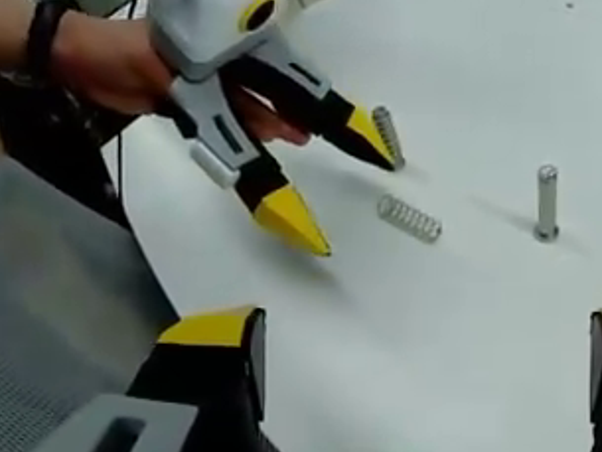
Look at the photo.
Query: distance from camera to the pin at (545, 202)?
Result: 21.5 cm
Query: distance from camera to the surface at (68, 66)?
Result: 25.6 cm
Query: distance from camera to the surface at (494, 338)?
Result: 21.6 cm
